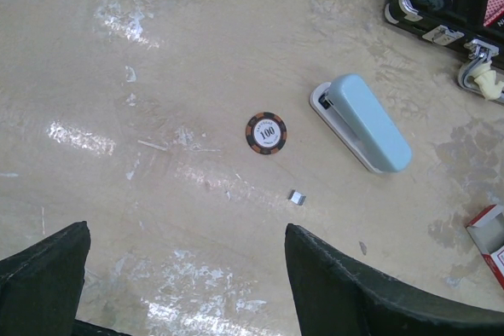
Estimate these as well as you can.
how far is the small red-and-white box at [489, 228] off the gripper centerline, left or right? Tell me briefly.
Probably 310 mm to the right.
From the fingertips, how far forward (along the gripper axis) is the light blue stapler? Answer in a sentence.
I'd say 170 mm.
For the poker chip, what's the left/right correction for the gripper? Tell me briefly.
63 mm to the right.
Could you tell me how far to the left or right the light blue stapler is from the fingers? Answer in a sentence.
It's 124 mm to the right.
